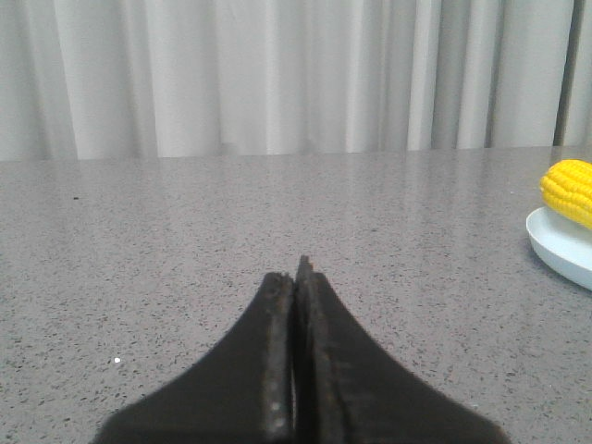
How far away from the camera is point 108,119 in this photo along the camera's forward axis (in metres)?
0.736

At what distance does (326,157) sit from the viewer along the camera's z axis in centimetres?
72.9

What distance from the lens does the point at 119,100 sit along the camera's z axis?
733 millimetres

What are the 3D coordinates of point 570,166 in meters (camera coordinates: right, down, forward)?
(0.239, -0.030, 0.399)

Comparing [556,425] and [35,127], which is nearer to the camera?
[556,425]

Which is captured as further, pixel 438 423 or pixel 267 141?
pixel 267 141

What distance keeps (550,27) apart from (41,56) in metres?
0.794

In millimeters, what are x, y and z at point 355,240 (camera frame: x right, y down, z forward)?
(53, 36, 411)

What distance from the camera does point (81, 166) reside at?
0.705m

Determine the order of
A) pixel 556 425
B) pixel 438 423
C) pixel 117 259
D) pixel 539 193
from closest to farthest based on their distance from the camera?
pixel 438 423
pixel 556 425
pixel 117 259
pixel 539 193

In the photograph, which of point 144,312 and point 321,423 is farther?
point 144,312

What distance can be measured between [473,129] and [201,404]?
0.774m

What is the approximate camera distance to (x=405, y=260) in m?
0.371

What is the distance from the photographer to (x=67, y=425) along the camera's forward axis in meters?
0.216

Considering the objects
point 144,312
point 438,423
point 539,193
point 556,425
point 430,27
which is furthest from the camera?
point 430,27

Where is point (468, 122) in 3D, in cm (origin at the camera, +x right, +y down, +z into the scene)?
(28.4, -13.1, 75.5)

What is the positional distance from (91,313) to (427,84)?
1.976ft

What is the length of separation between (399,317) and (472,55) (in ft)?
1.862

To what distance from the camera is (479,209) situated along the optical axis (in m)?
0.482

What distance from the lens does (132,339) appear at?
279 millimetres

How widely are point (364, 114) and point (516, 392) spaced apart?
0.558m

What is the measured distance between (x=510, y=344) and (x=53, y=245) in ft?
1.251

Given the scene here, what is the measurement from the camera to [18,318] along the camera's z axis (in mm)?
304
